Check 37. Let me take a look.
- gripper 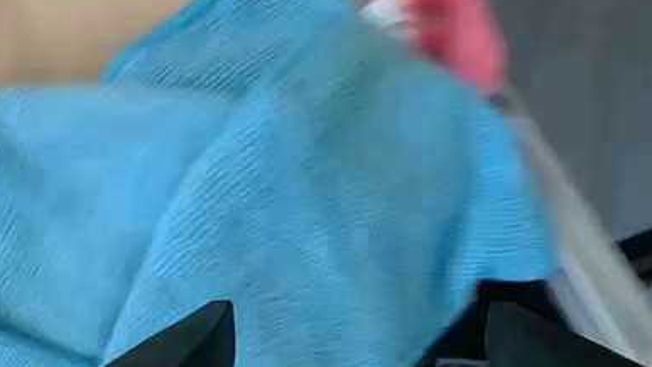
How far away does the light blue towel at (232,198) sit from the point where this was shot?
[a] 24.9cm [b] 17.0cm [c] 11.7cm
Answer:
b
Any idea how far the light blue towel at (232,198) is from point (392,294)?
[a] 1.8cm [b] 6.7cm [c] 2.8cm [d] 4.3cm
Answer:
b
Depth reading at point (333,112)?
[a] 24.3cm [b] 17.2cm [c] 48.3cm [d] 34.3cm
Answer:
b
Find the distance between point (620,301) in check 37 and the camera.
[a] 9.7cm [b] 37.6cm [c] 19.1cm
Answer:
c
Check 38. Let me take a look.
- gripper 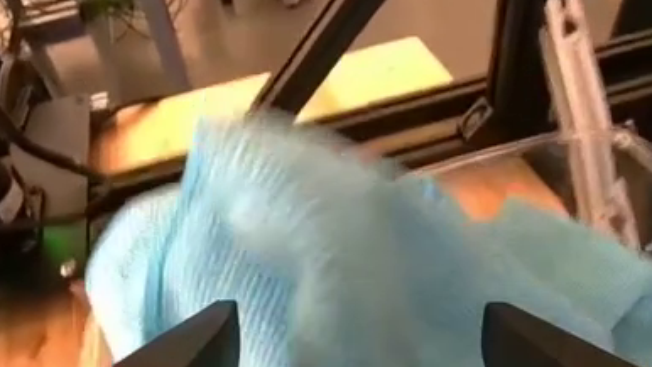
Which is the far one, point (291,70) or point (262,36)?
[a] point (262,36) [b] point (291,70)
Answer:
a
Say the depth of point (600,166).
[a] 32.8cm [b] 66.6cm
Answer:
a
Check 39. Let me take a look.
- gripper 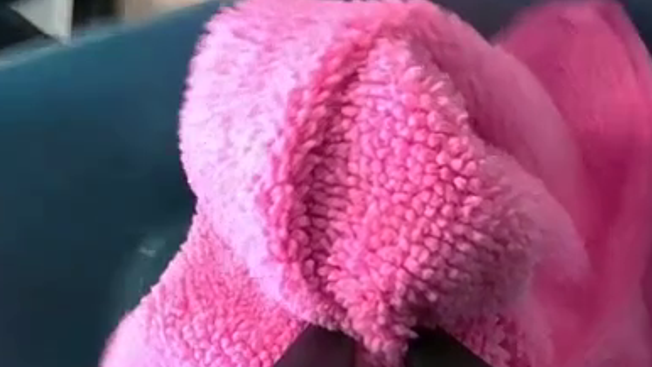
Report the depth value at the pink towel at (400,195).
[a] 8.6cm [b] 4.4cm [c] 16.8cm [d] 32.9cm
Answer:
a
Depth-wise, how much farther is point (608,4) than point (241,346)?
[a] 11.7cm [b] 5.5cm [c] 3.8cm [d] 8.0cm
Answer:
b
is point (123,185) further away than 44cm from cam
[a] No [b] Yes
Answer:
a
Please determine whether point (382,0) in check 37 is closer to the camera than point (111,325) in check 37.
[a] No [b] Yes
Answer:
a
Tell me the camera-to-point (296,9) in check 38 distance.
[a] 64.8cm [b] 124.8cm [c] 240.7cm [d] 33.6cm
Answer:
c
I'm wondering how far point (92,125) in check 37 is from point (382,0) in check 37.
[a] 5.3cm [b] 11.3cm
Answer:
b
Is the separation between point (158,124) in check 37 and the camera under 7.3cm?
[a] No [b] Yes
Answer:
a
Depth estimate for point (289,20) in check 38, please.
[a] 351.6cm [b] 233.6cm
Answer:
b
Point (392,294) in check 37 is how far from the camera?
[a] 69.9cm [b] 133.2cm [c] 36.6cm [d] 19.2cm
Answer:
d
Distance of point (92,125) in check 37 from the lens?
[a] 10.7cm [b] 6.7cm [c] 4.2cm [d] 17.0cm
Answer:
d
